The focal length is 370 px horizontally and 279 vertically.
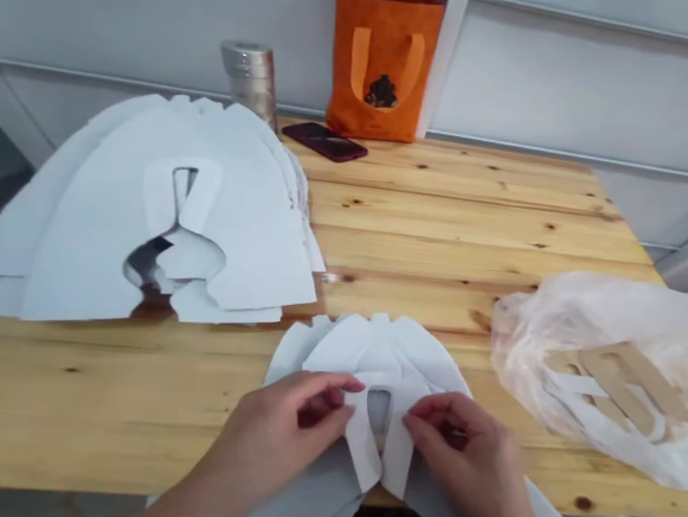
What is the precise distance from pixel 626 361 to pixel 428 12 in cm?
65.8

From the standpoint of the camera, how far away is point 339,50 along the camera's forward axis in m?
0.58

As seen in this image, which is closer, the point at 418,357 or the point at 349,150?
the point at 418,357

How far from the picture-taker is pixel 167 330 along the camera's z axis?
0.40 m

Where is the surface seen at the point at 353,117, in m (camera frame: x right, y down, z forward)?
(0.021, -0.342, 0.690)

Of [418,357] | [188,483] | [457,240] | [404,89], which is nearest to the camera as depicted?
[188,483]

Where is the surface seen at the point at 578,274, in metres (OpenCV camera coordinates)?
(0.267, 0.025, 0.389)

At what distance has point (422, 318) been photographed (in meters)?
0.42

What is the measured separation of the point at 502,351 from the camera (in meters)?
0.38

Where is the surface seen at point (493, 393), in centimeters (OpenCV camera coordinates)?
(15.0, 18.0, 35.4)

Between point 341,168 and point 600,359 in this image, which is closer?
point 600,359

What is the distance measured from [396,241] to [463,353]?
0.22 m

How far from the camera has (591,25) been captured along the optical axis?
587 millimetres

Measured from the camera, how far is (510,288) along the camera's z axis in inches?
18.07

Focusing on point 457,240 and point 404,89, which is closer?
point 457,240

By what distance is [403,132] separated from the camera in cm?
71.2

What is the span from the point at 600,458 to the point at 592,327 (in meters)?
0.16

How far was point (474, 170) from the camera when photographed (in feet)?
2.24

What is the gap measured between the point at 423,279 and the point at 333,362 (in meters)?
0.18

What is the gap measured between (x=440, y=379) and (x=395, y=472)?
10.4 centimetres

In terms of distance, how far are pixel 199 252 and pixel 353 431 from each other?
236mm

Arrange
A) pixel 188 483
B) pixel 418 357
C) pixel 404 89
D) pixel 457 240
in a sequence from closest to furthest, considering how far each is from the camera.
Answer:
pixel 188 483 → pixel 418 357 → pixel 457 240 → pixel 404 89

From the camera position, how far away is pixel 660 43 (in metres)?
0.60
